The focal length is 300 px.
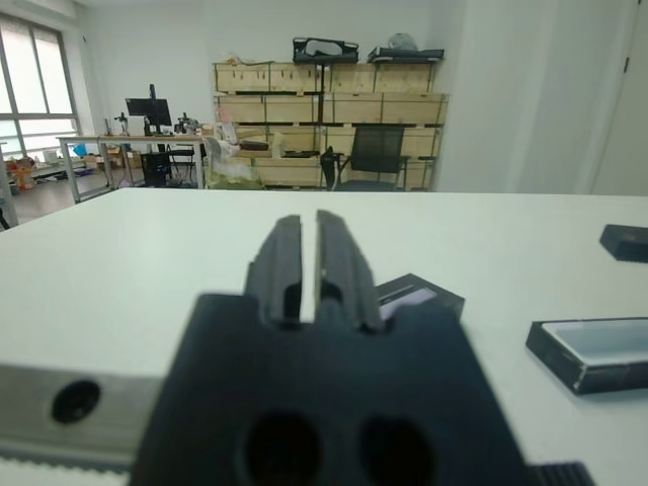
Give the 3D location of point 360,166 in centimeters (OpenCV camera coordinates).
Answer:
(45.3, -64.9, 247.6)

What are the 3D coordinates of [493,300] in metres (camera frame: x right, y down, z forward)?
(0.177, 0.052, 0.281)

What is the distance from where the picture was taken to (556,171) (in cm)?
221.7

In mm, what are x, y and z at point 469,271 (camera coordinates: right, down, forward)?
(184, 31, 338)

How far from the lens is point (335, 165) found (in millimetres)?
2439

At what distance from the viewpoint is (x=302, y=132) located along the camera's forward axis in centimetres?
288.0

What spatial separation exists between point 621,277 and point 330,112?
2.71 m

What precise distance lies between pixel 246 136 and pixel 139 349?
3012 mm

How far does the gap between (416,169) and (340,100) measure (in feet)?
3.01

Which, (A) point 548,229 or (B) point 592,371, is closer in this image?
(B) point 592,371

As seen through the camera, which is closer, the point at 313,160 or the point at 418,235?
the point at 418,235

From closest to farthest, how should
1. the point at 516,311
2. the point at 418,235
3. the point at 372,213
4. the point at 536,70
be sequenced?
the point at 516,311 < the point at 418,235 < the point at 372,213 < the point at 536,70

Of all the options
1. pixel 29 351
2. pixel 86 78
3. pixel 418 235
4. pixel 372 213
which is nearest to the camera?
pixel 29 351

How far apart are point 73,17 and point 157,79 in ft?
4.46

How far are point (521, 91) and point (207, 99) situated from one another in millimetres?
3116

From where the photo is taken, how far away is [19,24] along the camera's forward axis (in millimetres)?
3415

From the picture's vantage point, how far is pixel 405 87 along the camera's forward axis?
8.917 feet

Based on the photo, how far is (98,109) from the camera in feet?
12.71

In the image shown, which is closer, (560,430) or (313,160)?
(560,430)

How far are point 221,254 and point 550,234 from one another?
1.641 ft

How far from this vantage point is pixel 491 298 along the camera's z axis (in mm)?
284

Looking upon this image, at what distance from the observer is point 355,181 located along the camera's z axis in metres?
2.53

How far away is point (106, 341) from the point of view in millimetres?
223
